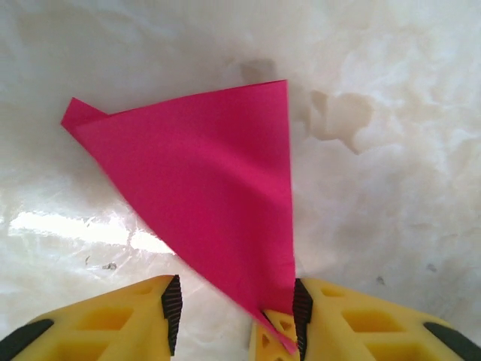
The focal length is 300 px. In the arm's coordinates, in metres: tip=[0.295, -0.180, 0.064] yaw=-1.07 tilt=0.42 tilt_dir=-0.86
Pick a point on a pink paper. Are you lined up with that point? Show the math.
Pink paper: at (199, 163)
Going straight down, the gripper lands at: (195, 222)
Error right in the picture ≈ 0.003 m
Error up in the picture ≈ 0.028 m
Picture right, in the arm's axes = (cos(yaw), sin(yaw)) = (cos(-1.07), sin(-1.07)) = (0.480, -0.877)
Picture up, in the arm's axes = (-sin(yaw), cos(yaw)) = (0.877, 0.480)
Move = error right * picture right + error up * picture up = 0.003 * (0.480, -0.877) + 0.028 * (0.877, 0.480) = (0.026, 0.011) m
New position = tip + move = (0.295, -0.180) + (0.026, 0.011) = (0.321, -0.169) m
Length of the move = sqrt(0.026^2 + 0.011^2) = 0.028 m
Lined up (within 0.02 m)? 0.028 >= 0.02, so no
